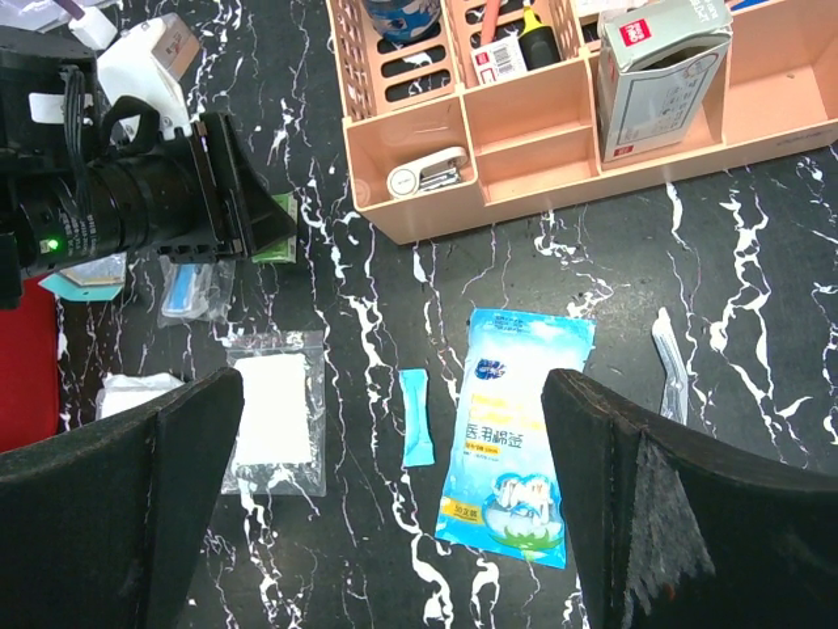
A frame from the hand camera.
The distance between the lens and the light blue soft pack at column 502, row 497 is 369 millimetres.
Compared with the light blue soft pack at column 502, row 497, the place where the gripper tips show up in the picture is higher.
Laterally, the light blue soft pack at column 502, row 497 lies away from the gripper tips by 68 millimetres right.
